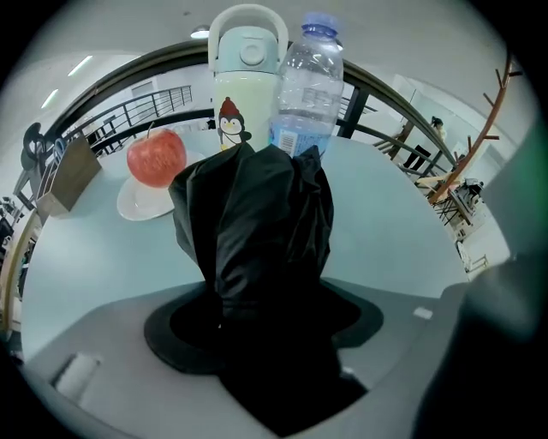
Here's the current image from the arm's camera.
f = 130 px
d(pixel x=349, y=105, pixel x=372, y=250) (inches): 22.3
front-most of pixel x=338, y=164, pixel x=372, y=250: pixel x=372, y=250
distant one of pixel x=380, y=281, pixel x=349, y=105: pixel x=349, y=105
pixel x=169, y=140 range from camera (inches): 5.4
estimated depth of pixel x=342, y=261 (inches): 5.5
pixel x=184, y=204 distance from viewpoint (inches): 3.5
